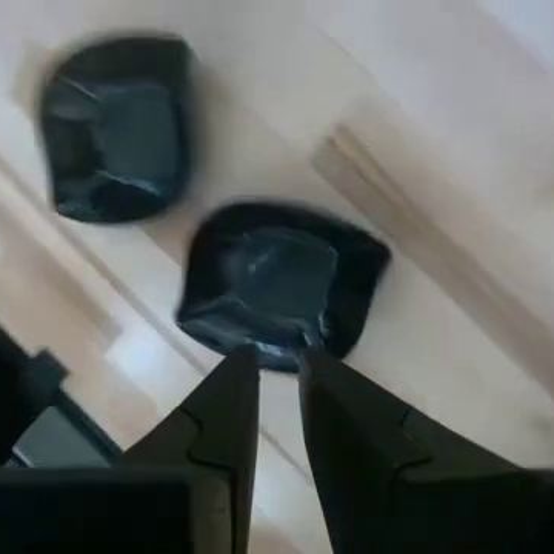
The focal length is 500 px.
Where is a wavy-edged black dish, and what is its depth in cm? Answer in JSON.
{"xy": [287, 266], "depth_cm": 22.7}
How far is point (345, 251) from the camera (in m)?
0.215
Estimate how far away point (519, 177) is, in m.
0.190
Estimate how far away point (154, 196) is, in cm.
24.2
